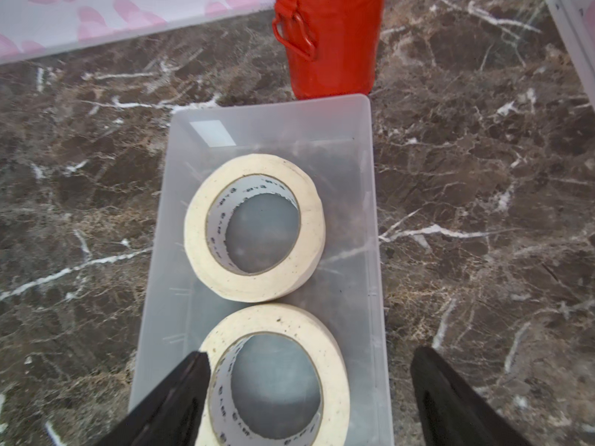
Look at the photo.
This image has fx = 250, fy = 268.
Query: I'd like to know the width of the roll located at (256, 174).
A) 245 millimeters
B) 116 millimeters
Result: B
